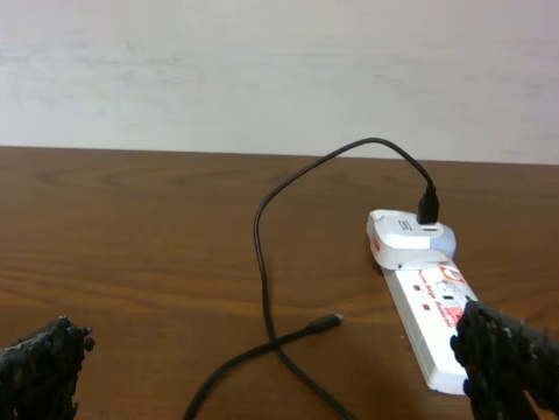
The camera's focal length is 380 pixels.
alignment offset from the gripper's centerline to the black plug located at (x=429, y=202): right 15.2 centimetres / down 6.3 centimetres
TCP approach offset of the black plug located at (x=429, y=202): 23.5 centimetres
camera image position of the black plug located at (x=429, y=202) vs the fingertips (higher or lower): higher
